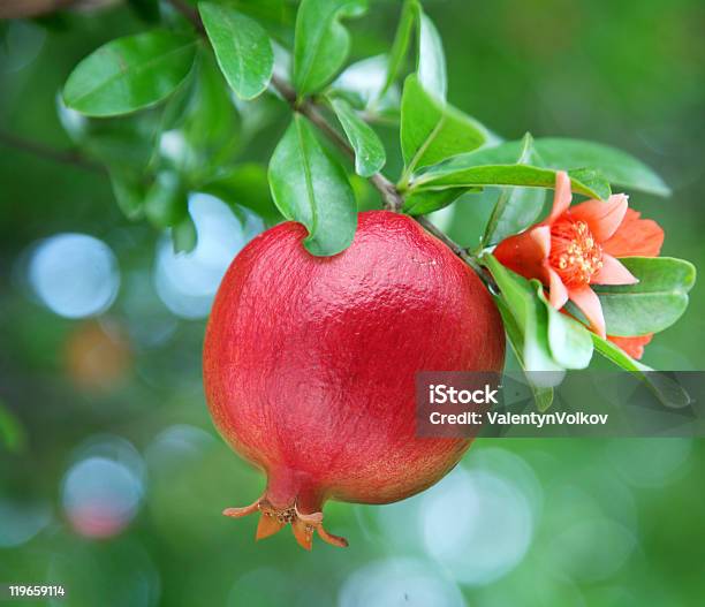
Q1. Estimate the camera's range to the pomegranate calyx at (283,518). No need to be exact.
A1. Maybe 32 centimetres.

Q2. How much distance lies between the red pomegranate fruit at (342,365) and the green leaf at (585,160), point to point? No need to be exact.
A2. My estimate is 14 centimetres.

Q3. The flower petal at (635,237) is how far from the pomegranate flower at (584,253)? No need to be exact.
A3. 2 centimetres or so.

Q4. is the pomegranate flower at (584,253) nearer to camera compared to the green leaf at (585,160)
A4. Yes.

